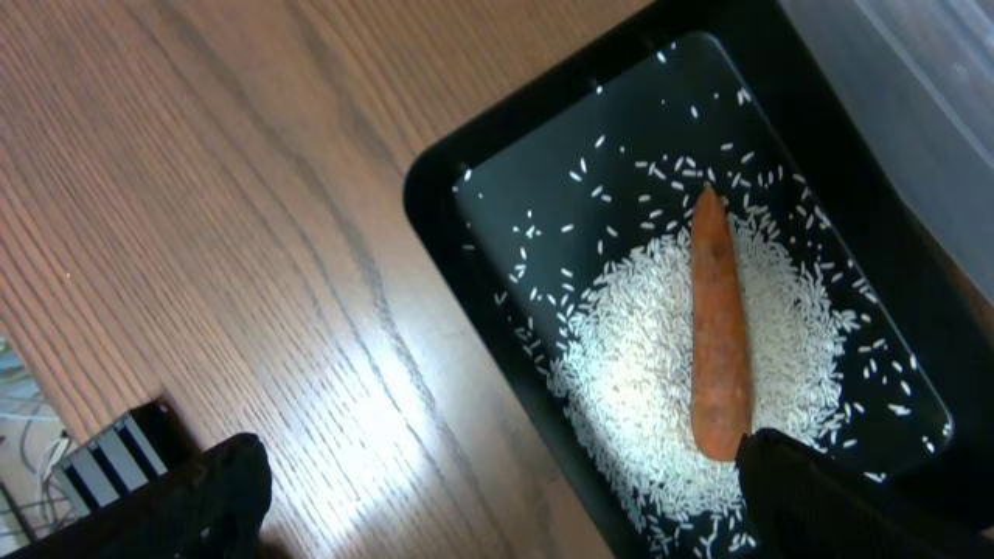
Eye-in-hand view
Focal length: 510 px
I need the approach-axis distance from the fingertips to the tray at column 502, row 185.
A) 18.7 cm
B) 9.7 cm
A) 18.7 cm
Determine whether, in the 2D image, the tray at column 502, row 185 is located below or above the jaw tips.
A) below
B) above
B) above
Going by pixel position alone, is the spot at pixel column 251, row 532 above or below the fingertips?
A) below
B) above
A) below
